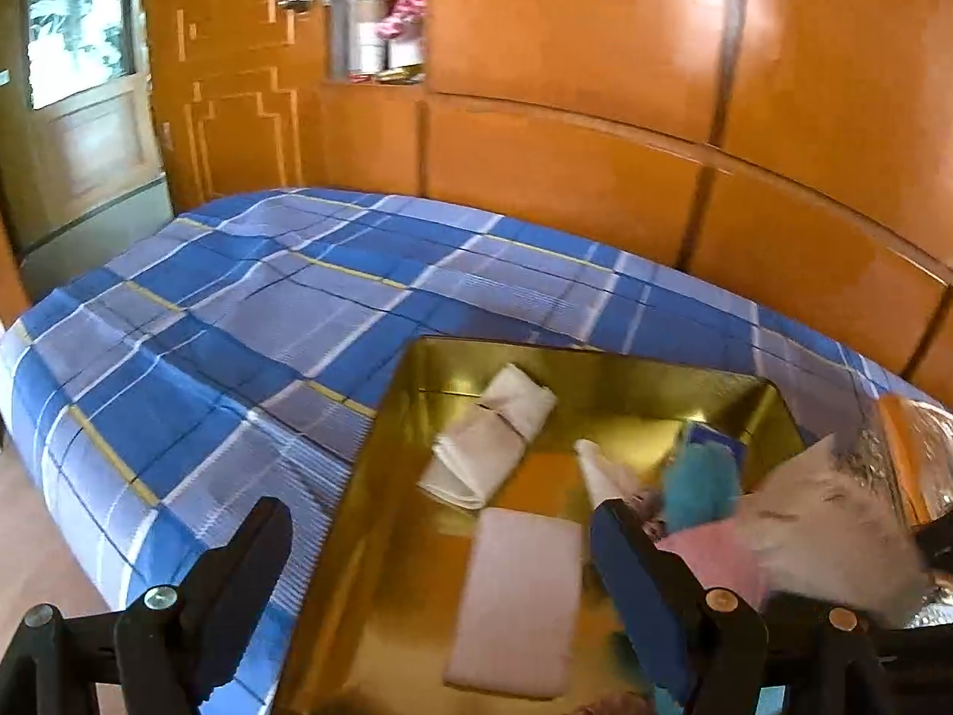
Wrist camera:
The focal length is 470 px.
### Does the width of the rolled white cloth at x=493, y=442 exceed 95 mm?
No.

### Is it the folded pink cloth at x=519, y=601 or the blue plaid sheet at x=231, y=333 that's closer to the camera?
That's the folded pink cloth.

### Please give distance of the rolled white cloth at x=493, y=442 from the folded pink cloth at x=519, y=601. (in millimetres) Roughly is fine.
About 97 mm, straight-line.

